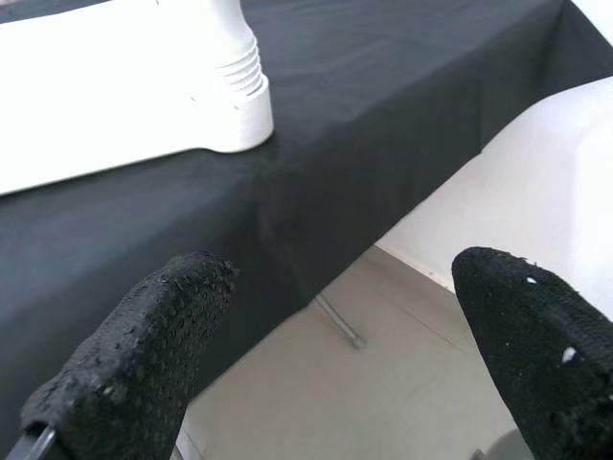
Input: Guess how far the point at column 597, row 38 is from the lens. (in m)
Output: Around 0.460 m.
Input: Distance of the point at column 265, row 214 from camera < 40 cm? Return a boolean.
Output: true
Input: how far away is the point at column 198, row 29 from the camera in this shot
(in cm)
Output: About 23.1 cm from the camera.
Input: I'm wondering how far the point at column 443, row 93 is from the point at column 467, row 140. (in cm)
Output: The distance is about 7.4 cm.
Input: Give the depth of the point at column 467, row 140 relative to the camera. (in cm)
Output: It's about 41.8 cm away.
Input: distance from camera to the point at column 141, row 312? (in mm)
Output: It's 67 mm away.
